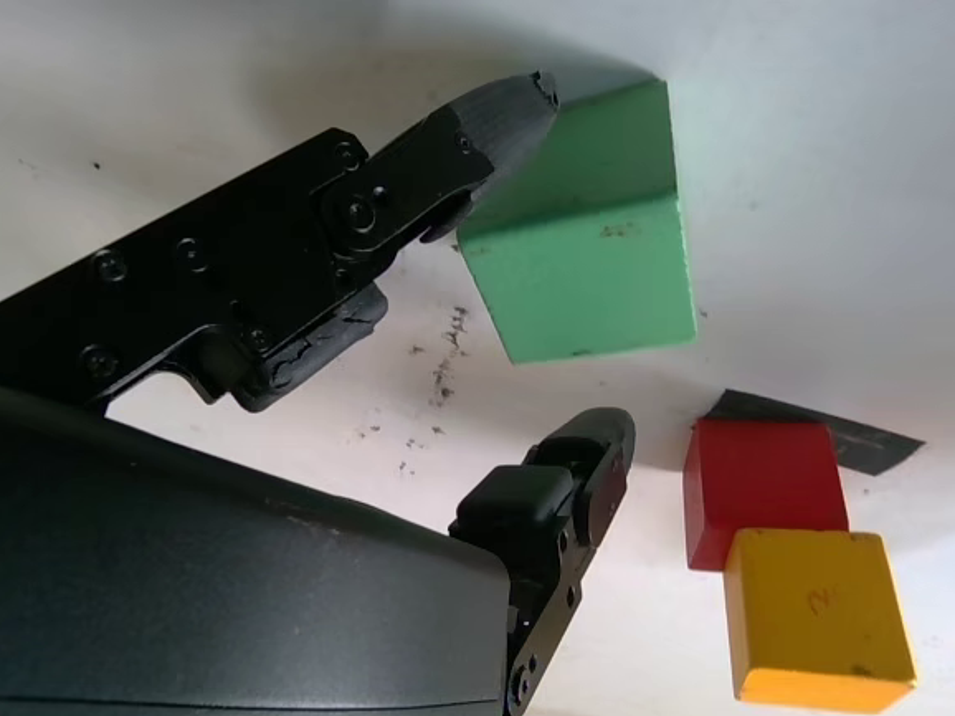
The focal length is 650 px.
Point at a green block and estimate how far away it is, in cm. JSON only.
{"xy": [575, 255], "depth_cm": 14.1}
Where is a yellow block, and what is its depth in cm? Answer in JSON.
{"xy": [817, 637], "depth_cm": 20.0}
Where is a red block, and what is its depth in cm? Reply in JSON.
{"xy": [755, 475], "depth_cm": 24.0}
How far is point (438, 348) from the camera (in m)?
0.255
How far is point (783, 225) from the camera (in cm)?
18.7
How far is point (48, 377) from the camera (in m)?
0.071
